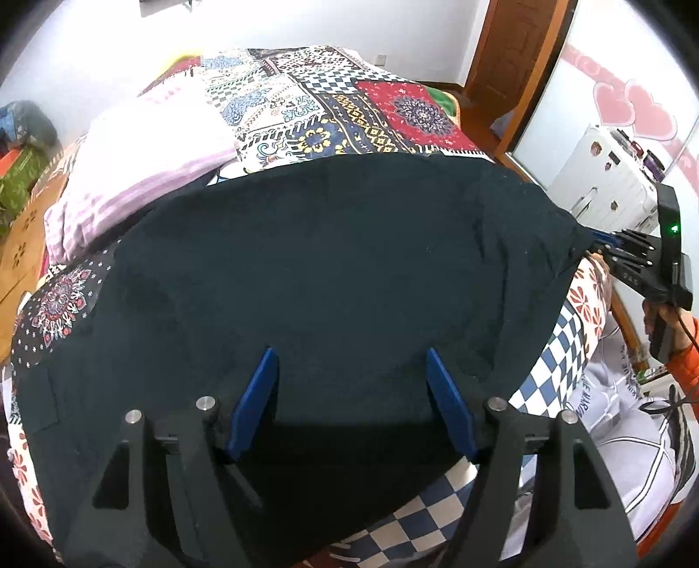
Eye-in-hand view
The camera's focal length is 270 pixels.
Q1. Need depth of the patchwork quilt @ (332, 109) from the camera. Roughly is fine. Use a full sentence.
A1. From the lens, the patchwork quilt @ (332, 109) is about 31 cm away.

